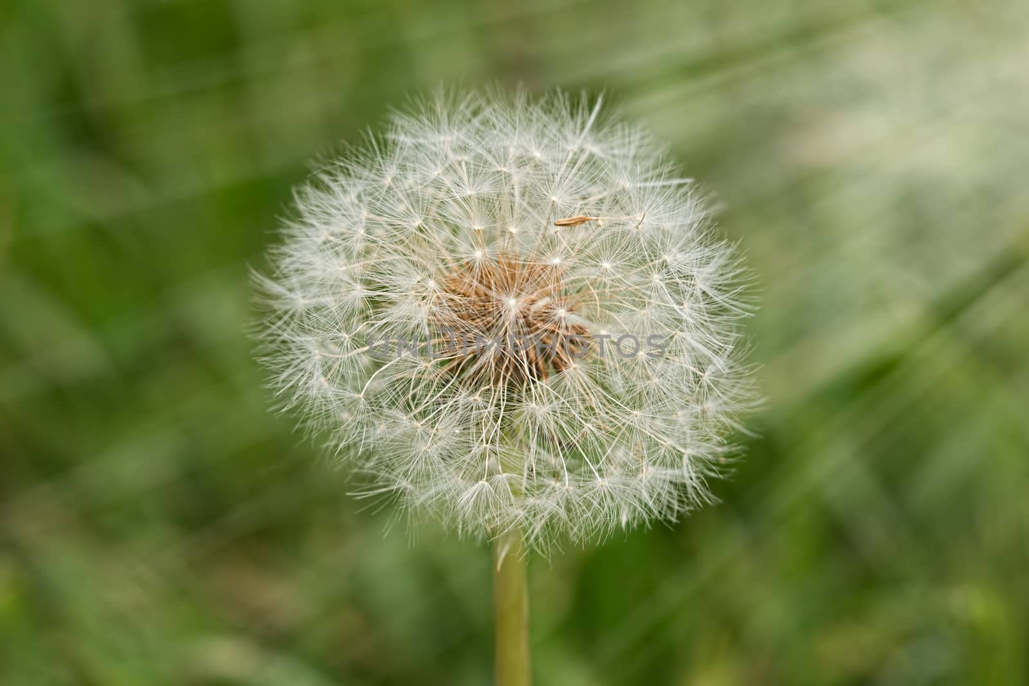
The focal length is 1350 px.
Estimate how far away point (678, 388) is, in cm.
12.5
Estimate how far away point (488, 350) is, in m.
0.122
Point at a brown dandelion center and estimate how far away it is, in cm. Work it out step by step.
Position in the image: (507, 320)
Edge pixels: (440, 301), (586, 343)
Span in pixels = sqrt((586 - 440)^2 + (343 - 301)^2) = 152 px
True span: about 1.4 cm
Distance = focal length * true span / span in pixels = 1350 * 1.4 / 152 = 12.4 cm
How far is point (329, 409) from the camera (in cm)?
12.5
